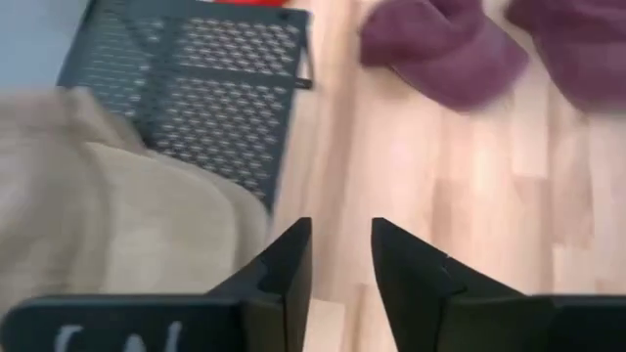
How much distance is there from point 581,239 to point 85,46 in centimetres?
58.4

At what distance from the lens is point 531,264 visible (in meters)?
0.368

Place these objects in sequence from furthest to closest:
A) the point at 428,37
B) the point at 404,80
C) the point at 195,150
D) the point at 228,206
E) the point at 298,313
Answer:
the point at 404,80
the point at 428,37
the point at 195,150
the point at 228,206
the point at 298,313

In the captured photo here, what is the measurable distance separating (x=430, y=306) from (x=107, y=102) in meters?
0.328

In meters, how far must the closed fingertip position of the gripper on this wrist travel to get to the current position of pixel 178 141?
0.216

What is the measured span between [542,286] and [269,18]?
418mm

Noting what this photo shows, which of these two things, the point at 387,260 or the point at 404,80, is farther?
the point at 404,80

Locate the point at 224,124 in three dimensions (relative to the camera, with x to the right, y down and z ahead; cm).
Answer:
(-8.0, -4.8, 27.7)

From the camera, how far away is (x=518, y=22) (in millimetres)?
435

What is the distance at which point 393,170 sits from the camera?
403 millimetres

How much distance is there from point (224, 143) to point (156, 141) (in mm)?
60

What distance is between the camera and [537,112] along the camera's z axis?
41.1 cm

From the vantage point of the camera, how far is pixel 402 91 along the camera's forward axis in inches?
16.89

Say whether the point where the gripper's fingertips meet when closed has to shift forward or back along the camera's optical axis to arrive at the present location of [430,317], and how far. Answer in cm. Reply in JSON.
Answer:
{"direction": "back", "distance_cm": 4.7}

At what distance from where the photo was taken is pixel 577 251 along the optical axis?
36.9 cm

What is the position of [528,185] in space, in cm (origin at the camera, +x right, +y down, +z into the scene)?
(26.4, 0.8, 39.0)

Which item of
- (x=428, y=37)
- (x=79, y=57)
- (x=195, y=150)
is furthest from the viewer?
(x=428, y=37)

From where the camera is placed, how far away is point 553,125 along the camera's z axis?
0.406 metres

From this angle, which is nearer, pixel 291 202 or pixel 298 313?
pixel 298 313

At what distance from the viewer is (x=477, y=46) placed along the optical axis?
387 mm

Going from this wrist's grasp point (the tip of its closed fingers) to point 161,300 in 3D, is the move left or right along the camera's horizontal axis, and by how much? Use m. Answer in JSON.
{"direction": "left", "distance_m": 0.027}

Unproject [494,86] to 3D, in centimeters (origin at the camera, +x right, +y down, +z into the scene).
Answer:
(22.0, -11.4, 38.7)

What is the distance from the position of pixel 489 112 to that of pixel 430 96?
0.079 m

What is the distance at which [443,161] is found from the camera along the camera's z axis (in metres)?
0.402

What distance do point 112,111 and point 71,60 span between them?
8.2 cm

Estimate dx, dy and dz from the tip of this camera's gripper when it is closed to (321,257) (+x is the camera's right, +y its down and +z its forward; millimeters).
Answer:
(-3, 75, 272)
